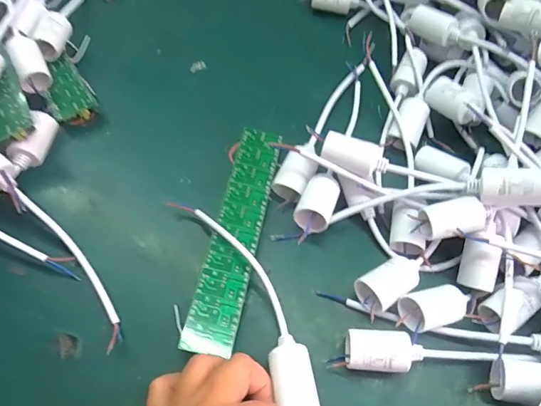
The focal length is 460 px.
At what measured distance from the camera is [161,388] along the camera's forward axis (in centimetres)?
30.3

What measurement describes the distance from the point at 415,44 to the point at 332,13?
115 millimetres

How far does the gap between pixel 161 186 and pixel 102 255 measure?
78 millimetres

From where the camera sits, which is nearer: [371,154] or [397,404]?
[397,404]

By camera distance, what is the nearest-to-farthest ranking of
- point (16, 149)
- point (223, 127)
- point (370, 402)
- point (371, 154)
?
point (370, 402) < point (371, 154) < point (16, 149) < point (223, 127)

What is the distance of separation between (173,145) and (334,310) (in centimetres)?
21.4

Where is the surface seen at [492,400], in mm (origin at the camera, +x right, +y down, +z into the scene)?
(157, 140, 313)

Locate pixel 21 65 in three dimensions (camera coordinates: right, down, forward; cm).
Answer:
(-22.3, -12.4, 42.7)

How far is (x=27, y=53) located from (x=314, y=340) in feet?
1.193

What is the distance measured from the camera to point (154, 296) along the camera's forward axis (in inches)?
14.07

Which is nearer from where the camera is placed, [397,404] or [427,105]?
[397,404]

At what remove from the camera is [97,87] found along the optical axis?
1.519 ft

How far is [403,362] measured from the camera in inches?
12.17

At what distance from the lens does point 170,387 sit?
11.83 inches

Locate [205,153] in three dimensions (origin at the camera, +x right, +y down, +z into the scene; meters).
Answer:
(-0.061, -0.047, 0.434)

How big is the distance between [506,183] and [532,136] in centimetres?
10.0

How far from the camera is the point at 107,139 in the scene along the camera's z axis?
0.437 metres

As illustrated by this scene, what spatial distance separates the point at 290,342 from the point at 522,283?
18.1 cm

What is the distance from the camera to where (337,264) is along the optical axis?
1.228 feet

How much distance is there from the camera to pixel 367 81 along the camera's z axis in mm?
464

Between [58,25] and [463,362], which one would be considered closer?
[463,362]

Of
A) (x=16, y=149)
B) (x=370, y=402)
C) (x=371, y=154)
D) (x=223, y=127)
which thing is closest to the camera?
(x=370, y=402)

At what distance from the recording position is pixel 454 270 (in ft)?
1.188
